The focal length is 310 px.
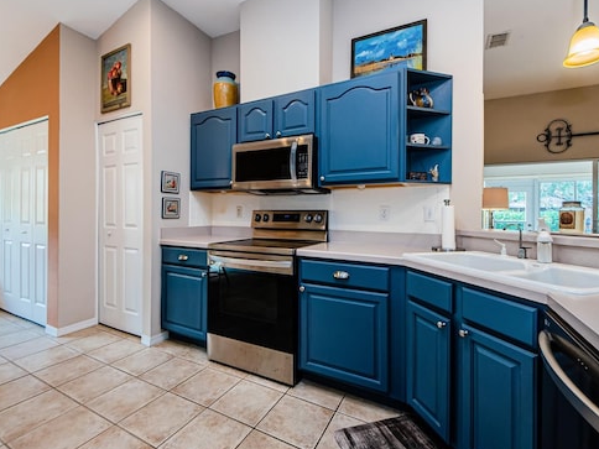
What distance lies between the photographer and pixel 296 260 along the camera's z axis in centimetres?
204

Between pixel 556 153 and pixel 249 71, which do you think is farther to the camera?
pixel 556 153

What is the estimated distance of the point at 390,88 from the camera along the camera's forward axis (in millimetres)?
2064

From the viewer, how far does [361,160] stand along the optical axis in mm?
2161

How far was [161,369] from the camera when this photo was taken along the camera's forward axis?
224cm

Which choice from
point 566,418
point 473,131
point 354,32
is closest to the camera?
point 566,418

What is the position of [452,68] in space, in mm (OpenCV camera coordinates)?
(1063, -1094, 2220)

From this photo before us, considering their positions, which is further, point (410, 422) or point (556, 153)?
point (556, 153)

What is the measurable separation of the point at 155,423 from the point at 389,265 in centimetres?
157

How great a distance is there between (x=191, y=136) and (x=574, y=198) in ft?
16.9

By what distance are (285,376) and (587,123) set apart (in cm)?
506

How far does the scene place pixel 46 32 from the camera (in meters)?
2.85

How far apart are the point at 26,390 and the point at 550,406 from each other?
2771mm

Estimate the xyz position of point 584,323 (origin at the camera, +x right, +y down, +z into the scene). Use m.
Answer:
(0.71, 0.25, 0.80)

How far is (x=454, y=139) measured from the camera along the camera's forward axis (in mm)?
2195

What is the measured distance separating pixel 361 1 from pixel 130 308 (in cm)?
335

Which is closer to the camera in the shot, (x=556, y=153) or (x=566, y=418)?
(x=566, y=418)

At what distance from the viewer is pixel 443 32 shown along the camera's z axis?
7.43 feet

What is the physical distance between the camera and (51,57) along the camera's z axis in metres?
2.82

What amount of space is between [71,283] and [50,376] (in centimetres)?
96

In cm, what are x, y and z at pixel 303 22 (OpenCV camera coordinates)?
(2, -163, 249)

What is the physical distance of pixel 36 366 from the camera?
2204mm

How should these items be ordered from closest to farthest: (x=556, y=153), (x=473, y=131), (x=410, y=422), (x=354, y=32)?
(x=410, y=422) < (x=473, y=131) < (x=354, y=32) < (x=556, y=153)
